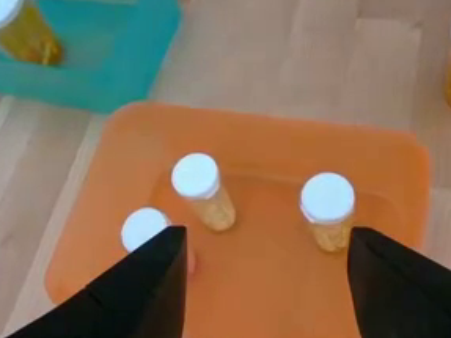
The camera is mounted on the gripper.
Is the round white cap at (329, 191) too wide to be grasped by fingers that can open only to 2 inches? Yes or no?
No.
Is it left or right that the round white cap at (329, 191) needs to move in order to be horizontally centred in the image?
Left.
